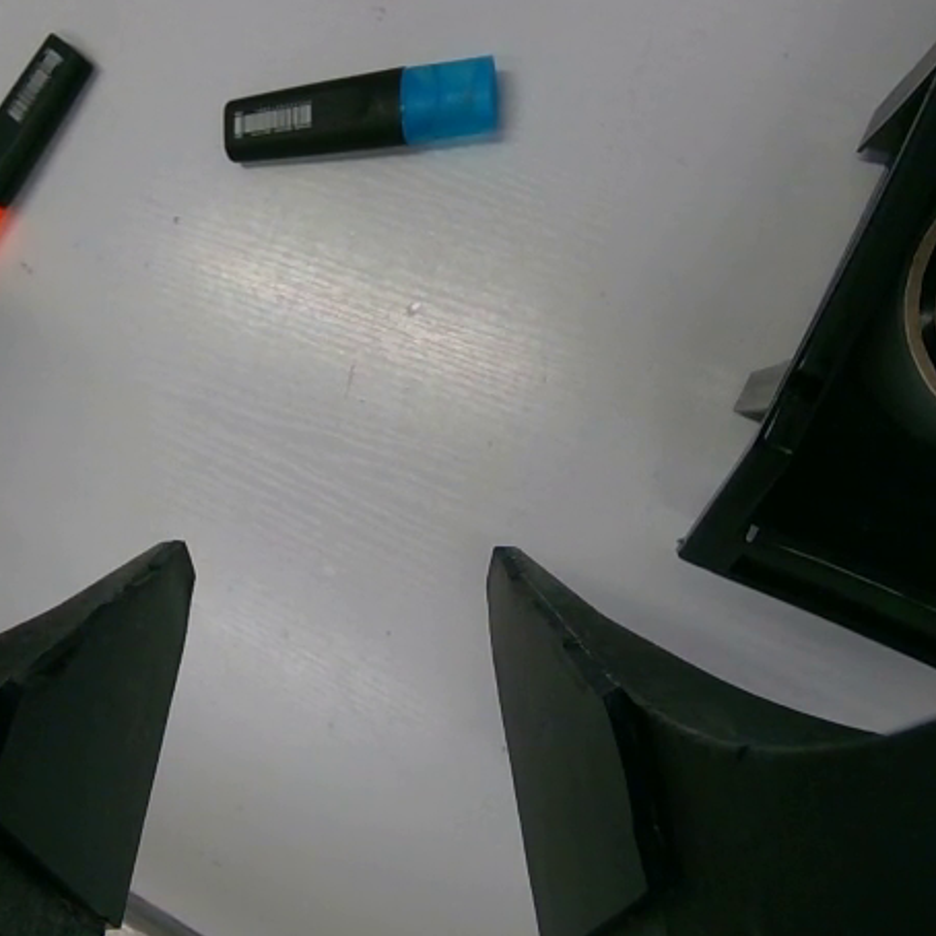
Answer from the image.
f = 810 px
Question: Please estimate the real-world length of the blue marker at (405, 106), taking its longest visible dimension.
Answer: around 0.105 m

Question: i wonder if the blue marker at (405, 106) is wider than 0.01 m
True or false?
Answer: true

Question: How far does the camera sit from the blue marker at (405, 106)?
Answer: around 0.286 m

